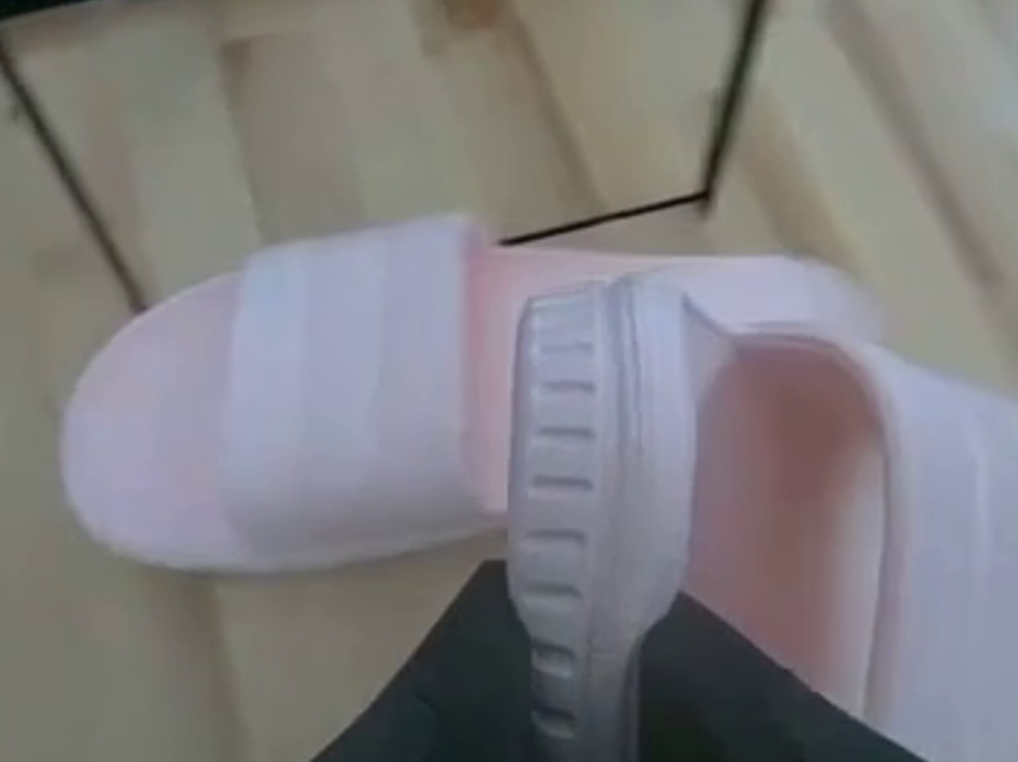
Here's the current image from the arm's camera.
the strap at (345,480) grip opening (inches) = 2.6
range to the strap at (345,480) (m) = 0.249
